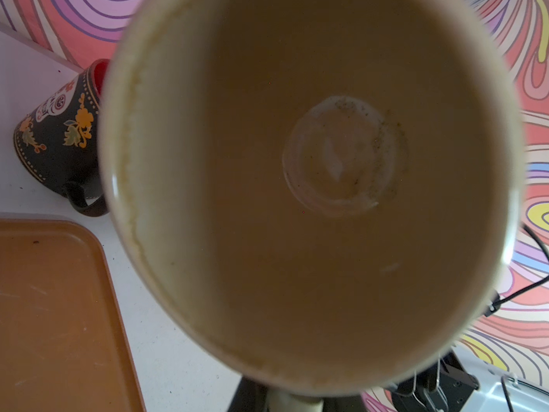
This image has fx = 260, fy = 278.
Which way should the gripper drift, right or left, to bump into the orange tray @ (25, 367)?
Left
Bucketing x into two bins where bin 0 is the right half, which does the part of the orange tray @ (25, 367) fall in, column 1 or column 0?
Column 1
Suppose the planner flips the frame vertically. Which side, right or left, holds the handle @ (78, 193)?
Left
